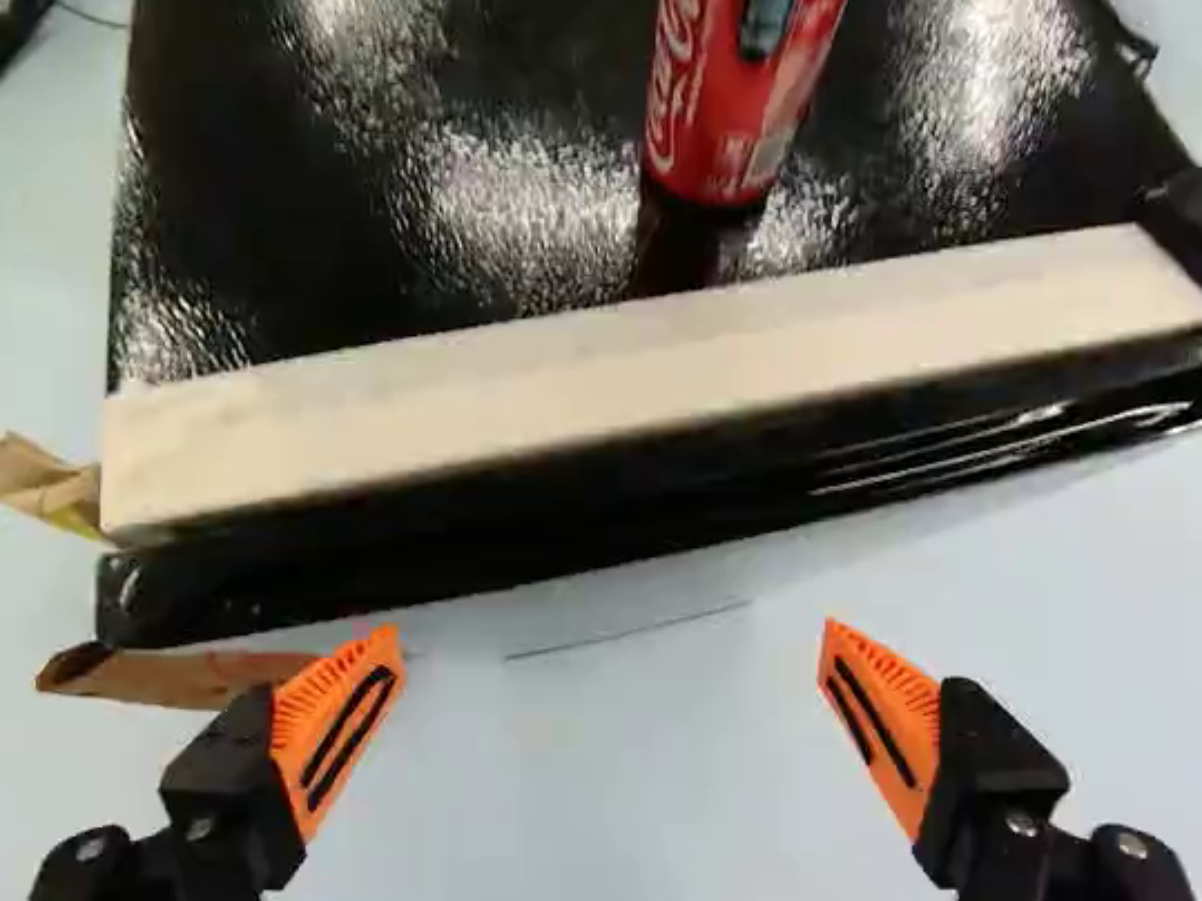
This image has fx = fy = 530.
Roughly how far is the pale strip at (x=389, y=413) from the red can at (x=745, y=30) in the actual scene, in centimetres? 16.3cm
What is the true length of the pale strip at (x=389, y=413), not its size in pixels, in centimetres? 42.0cm
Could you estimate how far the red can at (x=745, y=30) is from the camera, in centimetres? 15.5cm
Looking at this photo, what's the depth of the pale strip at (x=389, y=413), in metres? 0.187m
